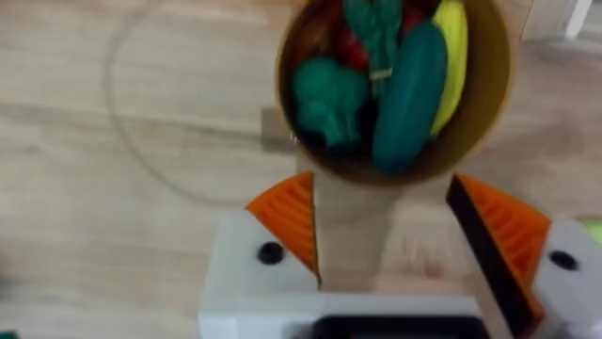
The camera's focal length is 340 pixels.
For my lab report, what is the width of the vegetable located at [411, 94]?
3.0 centimeters
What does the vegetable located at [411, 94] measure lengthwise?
8.7 centimeters
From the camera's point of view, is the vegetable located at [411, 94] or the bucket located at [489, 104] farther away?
the bucket
